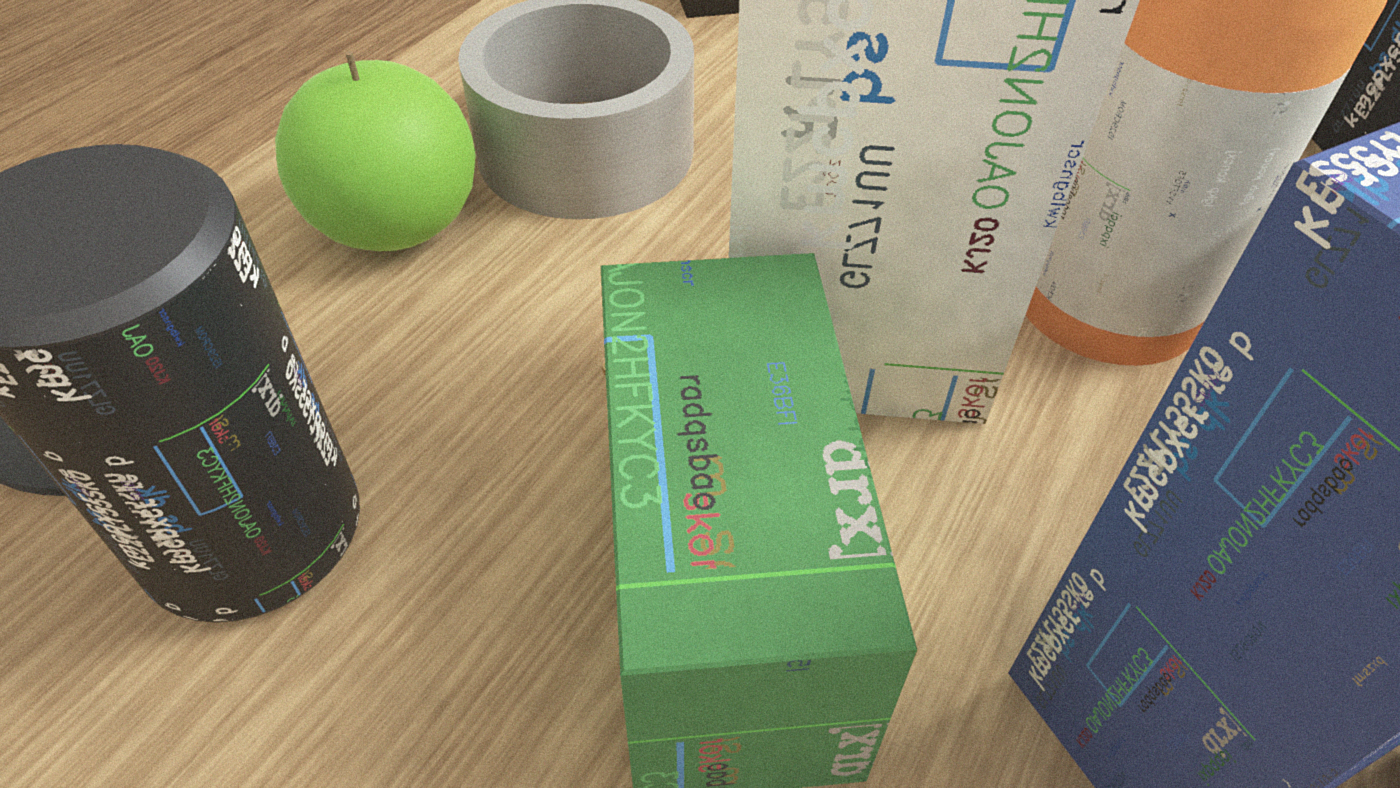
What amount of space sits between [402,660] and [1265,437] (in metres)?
0.222

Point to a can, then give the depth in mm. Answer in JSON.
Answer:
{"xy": [166, 381], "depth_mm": 216}

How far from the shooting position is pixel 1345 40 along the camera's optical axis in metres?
0.265

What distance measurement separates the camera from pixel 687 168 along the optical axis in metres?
0.428

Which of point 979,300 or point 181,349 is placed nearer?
point 181,349

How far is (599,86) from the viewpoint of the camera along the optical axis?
457 millimetres

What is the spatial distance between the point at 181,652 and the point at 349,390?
4.00 inches

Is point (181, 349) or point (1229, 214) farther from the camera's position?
point (1229, 214)

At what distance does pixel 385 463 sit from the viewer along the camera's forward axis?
32.5 centimetres

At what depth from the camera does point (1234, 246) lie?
320 mm

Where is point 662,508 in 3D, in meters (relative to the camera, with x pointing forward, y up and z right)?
(0.223, -0.026, -0.008)

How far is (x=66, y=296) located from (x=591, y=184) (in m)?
0.221

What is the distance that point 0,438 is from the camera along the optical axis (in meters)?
0.325

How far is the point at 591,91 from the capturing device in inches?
18.07

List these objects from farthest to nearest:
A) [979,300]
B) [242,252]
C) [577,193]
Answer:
[577,193]
[979,300]
[242,252]

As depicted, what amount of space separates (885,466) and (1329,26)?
6.77 inches

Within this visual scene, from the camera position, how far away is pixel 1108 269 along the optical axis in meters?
0.331

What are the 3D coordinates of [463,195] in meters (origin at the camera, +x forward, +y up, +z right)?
(0.378, 0.075, -0.090)
